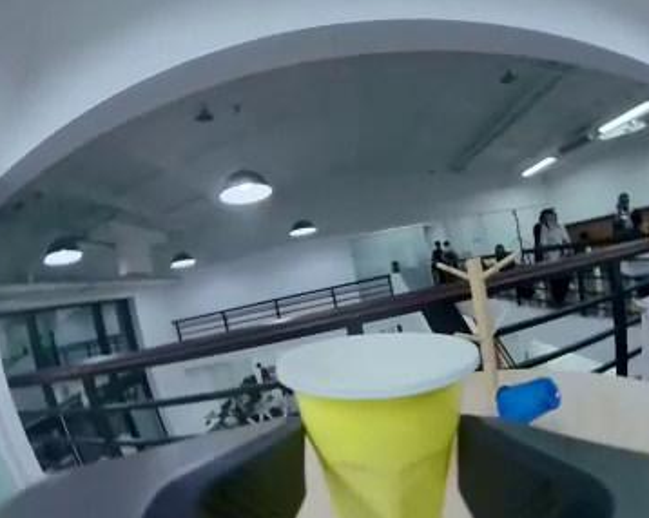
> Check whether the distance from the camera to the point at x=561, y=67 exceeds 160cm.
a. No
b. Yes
b
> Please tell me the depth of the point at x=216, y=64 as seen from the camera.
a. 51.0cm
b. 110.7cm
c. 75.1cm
b
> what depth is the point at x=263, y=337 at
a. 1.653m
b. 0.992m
b
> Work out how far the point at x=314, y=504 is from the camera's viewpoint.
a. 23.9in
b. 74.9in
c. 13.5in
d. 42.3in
c
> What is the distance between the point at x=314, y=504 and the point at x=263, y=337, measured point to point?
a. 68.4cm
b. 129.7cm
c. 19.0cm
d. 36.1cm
a
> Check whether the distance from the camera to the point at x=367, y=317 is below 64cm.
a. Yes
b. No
b
